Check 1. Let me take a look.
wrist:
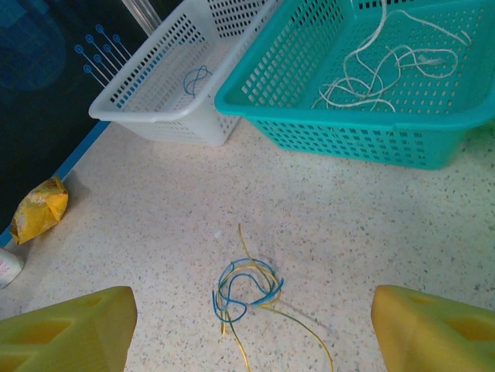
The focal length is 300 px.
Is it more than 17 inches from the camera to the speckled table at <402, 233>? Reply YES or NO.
NO
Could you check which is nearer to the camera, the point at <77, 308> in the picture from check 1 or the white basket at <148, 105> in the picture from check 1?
the point at <77, 308> in the picture from check 1
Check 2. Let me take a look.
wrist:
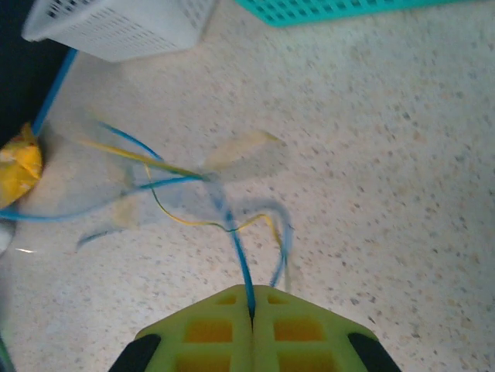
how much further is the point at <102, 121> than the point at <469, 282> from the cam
10.7 inches
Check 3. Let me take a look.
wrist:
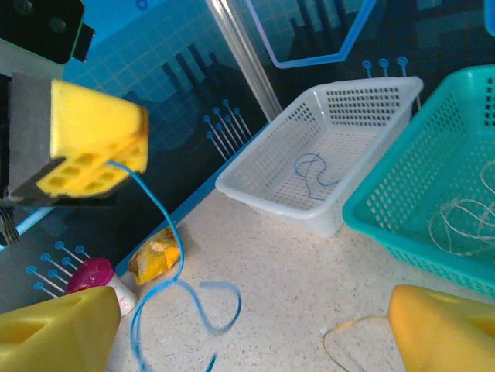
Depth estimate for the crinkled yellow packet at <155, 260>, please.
23.9 inches
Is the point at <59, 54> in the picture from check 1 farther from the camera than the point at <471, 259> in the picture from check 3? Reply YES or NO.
YES
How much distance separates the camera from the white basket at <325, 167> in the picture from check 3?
24.5 inches
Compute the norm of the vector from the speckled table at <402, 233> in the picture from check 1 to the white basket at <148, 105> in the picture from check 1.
18.9 inches
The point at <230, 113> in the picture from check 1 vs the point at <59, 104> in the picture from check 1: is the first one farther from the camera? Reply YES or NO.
NO
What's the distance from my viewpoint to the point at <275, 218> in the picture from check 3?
23.1 inches
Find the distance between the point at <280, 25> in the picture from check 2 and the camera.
10.3 inches
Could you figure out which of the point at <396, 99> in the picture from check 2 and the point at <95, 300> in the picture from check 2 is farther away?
the point at <95, 300> in the picture from check 2
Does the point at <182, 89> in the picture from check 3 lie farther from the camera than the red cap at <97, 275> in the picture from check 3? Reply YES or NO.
YES
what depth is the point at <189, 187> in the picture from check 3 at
32.8 inches
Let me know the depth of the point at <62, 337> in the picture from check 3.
2.7 inches
